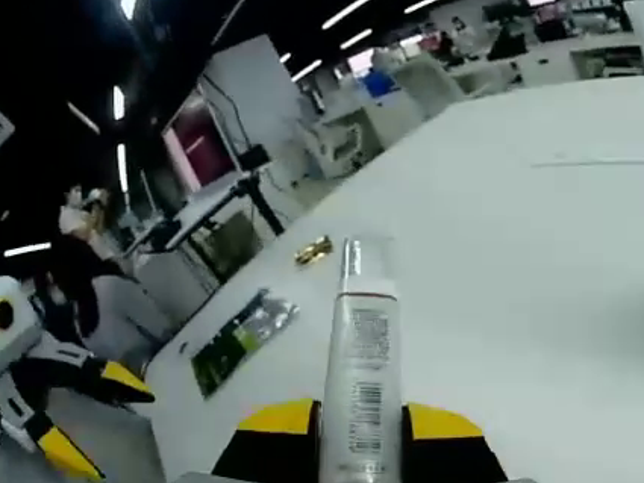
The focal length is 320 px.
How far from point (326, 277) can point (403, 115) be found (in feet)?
7.709

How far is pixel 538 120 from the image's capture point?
1.616ft

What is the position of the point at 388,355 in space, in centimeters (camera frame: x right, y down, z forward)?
(2.3, 4.0, 10.7)

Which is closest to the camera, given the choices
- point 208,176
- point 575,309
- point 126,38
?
point 575,309

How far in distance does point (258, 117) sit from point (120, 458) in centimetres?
445.1

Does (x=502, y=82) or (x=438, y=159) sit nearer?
(x=438, y=159)

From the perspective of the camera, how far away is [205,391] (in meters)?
0.319

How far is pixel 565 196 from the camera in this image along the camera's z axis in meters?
0.272

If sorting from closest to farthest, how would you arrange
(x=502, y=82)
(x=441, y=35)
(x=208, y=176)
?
(x=208, y=176), (x=502, y=82), (x=441, y=35)

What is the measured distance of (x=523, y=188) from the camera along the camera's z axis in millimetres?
330

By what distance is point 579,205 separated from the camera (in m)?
0.248

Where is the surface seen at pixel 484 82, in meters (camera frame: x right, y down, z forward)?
(1.117, -1.160, 1.870)

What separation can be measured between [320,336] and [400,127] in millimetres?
2509

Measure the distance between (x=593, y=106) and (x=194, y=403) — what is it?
83.1 cm

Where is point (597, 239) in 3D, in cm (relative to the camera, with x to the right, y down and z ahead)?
(23.5, -0.5, 20.0)

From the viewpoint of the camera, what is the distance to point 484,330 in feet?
0.673

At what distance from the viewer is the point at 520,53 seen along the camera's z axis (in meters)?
1.718

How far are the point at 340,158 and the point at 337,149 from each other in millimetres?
134

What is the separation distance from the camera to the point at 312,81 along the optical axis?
15.349 ft

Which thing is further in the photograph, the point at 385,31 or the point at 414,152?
the point at 385,31

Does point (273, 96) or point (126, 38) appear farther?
point (273, 96)

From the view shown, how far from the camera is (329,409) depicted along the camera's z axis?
96mm
